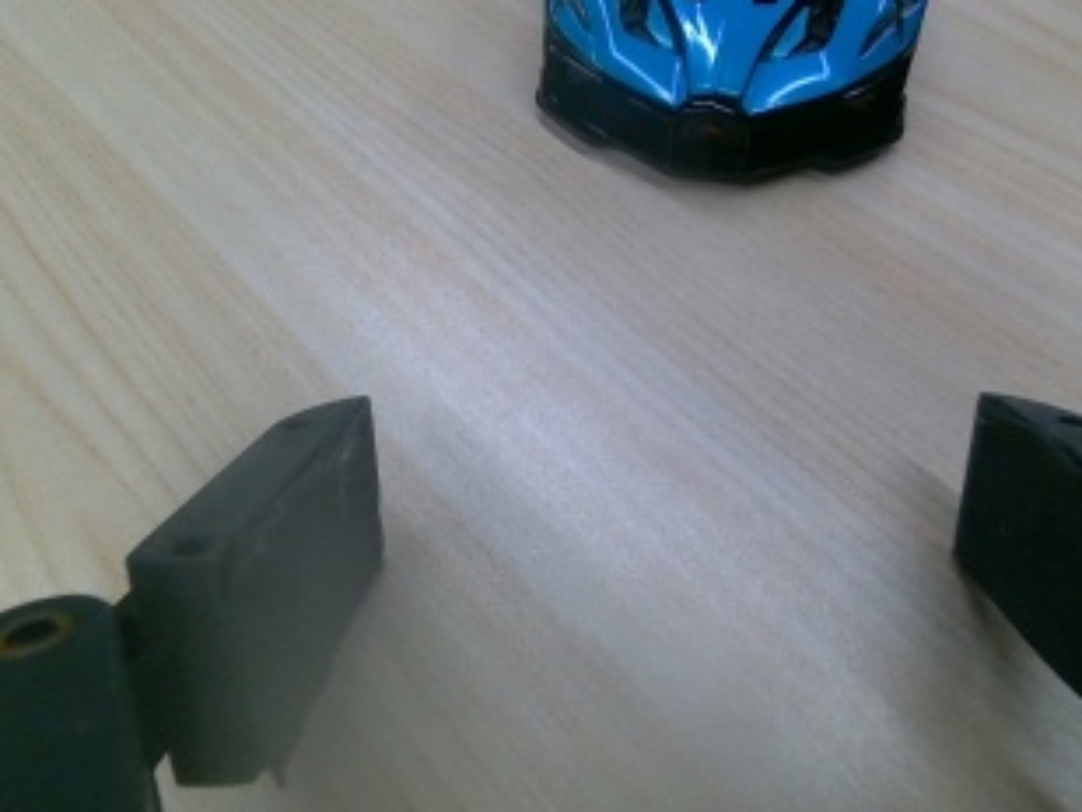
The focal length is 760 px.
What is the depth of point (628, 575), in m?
0.10
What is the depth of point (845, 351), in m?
0.12
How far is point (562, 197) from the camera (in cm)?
13.6
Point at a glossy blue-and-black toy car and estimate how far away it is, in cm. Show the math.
Position in the image: (730, 71)
Opposite edges: (544, 75), (905, 75)
Size in the image = 905 - 544 = 361 px
True size ~ 6.2 cm
Depth = focal length * true size / size in the image = 760 * 6.2 / 361 = 13.1 cm
